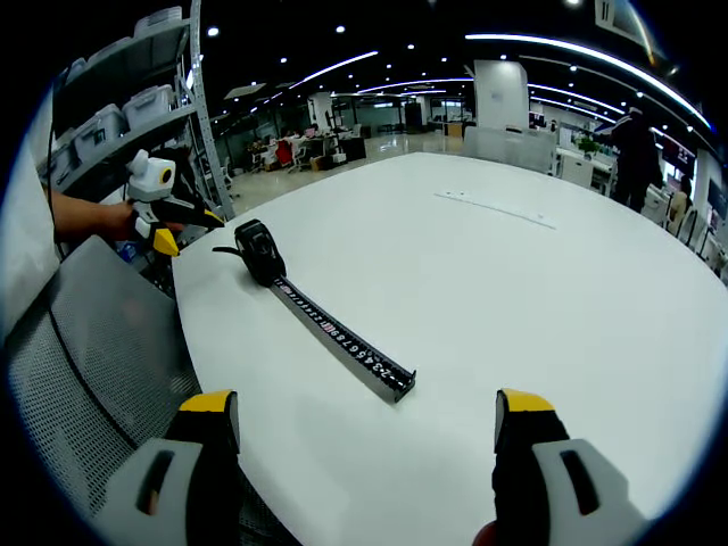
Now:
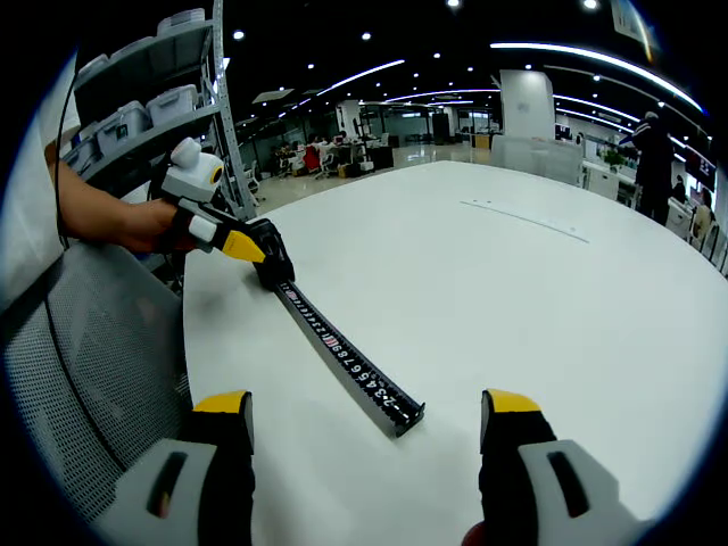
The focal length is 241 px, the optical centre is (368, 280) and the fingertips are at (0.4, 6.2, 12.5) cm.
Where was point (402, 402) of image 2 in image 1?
[397, 372]
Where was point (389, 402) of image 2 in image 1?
[386, 373]
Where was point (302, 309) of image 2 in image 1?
[298, 302]
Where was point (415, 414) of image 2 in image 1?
[408, 382]
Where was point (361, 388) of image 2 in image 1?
[360, 364]
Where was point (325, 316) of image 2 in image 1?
[320, 306]
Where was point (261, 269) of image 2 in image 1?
[254, 267]
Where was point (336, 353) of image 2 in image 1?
[334, 337]
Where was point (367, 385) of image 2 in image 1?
[365, 361]
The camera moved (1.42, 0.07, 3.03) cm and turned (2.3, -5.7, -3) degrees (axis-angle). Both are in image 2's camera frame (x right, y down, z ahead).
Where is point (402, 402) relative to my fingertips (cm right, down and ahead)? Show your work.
Same point in image 1: (397, 372)
Lens distortion: too large to triangulate
Depth by eye ≈ 14.9 cm
Right of the camera ≈ 2.4 cm
Down from the camera ≈ 8.3 cm
Offset = (right, down, depth) - fingertips = (2.4, 8.3, 14.9) - (0.4, 6.2, 12.5) = (2.0, 2.1, 2.4) cm
Between the fingers? no
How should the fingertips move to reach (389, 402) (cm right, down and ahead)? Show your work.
Same point in image 1: (386, 373)
Lens distortion: too large to triangulate
Depth by eye ≈ 15.2 cm
Right of the camera ≈ 1.5 cm
Down from the camera ≈ 8.4 cm
Offset = (right, down, depth) - fingertips = (1.5, 8.4, 15.2) - (0.4, 6.2, 12.5) = (1.1, 2.2, 2.7) cm
Between the fingers? no
